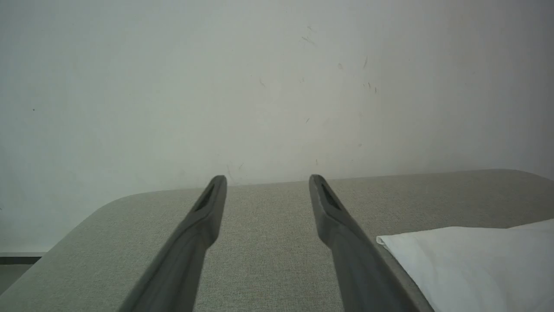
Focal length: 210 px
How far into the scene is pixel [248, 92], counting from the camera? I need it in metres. Around 0.550 m
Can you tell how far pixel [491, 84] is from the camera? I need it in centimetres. Around 55.7 cm
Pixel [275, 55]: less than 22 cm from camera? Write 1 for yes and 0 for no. 0
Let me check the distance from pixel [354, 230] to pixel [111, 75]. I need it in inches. Around 26.2 in
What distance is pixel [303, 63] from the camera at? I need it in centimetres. Around 52.4 cm
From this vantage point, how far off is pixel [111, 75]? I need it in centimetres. Around 52.2 cm
